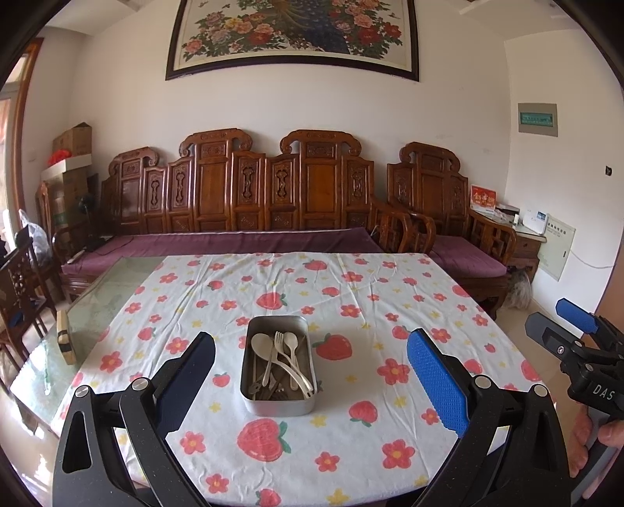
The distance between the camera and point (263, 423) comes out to 0.32 m.
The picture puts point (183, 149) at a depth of 1.32 m.
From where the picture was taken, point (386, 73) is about 1.19 m away.
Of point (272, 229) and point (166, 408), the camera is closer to point (166, 408).
